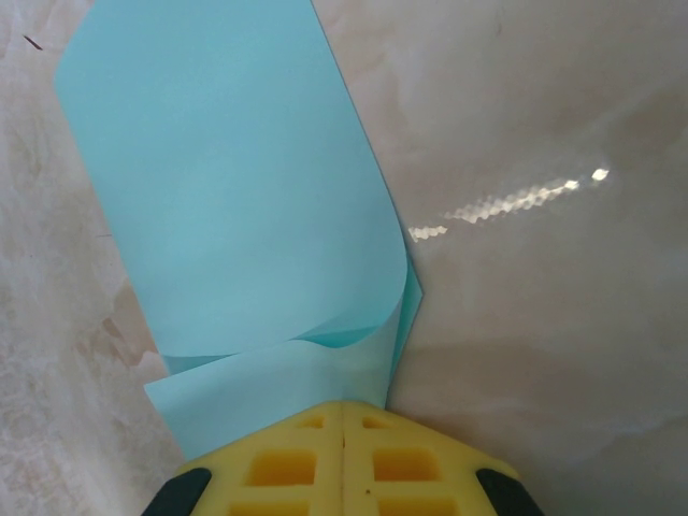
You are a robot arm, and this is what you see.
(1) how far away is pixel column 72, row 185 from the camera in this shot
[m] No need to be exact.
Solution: 0.15 metres.
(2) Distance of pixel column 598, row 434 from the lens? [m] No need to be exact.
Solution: 0.06 metres.
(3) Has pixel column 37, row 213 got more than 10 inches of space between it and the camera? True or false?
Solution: False.
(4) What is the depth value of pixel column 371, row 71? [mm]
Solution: 73 millimetres.
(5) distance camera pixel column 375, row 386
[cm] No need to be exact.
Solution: 9 centimetres.
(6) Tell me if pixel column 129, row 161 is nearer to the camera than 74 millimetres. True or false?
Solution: False.
